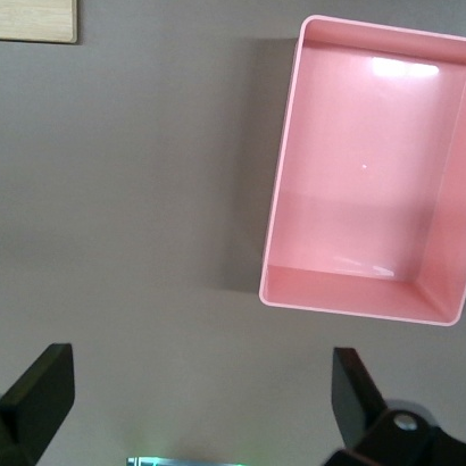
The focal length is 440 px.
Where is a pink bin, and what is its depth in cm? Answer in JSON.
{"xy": [400, 114], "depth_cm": 55.6}
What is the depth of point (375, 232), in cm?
59.2
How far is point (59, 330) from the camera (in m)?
0.624
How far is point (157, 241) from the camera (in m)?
0.595
